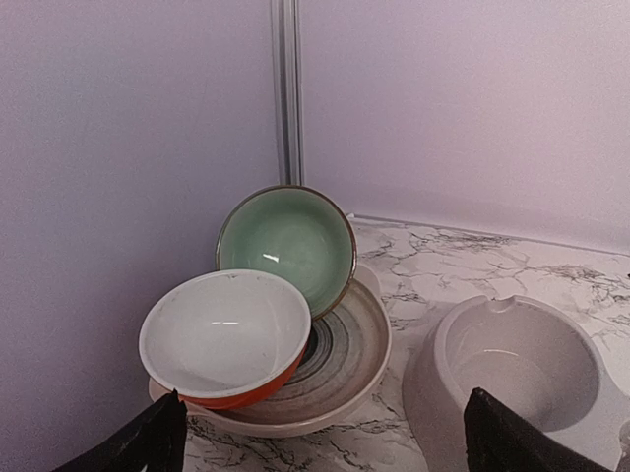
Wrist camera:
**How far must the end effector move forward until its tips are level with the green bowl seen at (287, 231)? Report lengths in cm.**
Close to 21.2 centimetres.

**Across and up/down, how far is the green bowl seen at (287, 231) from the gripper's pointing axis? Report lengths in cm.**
It's 3.1 centimetres left and 2.8 centimetres down.

